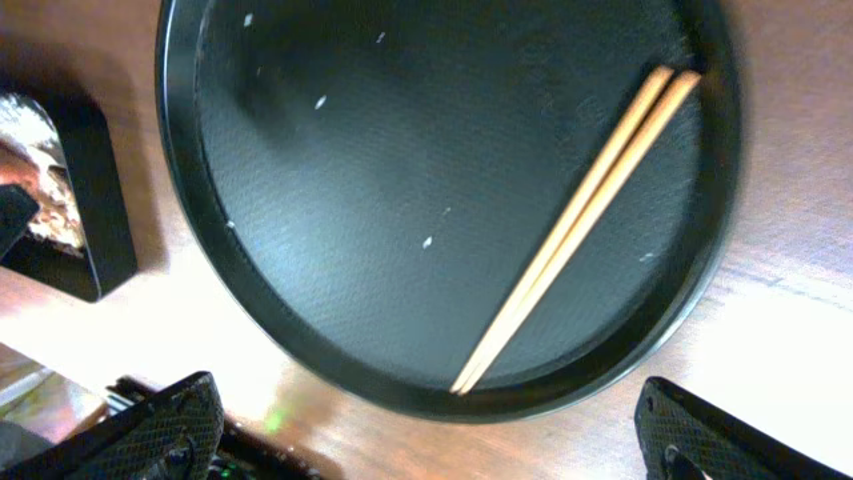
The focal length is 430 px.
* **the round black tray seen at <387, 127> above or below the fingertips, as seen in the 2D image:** above
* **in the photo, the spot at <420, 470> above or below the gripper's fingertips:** below
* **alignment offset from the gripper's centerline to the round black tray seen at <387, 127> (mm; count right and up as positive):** -24, 21
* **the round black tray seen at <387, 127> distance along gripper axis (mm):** 206
